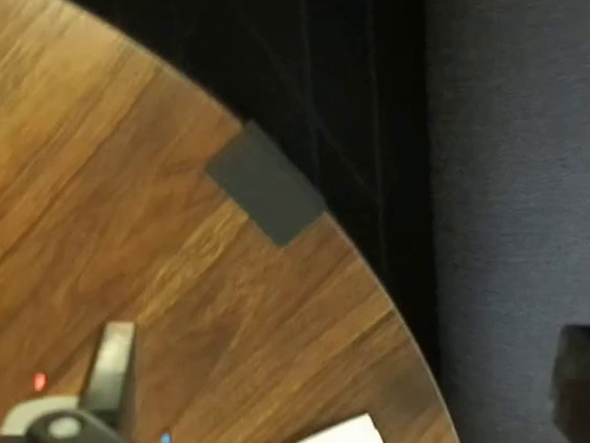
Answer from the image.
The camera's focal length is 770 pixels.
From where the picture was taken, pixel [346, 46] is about 52.3 in away.
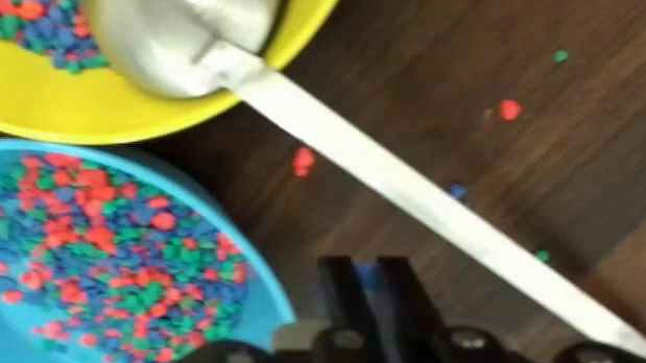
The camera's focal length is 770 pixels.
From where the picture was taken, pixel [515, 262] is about 10.9 in away.
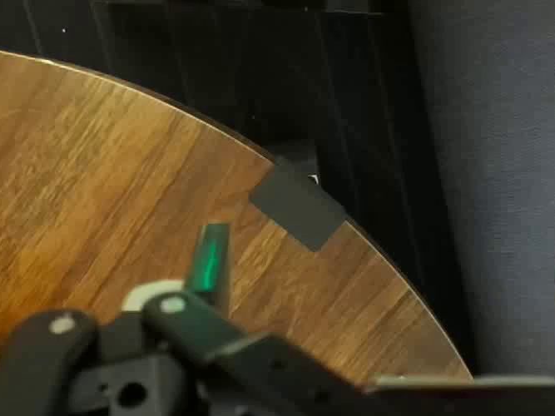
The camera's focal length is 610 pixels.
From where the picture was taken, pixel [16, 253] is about 14.1 in away.
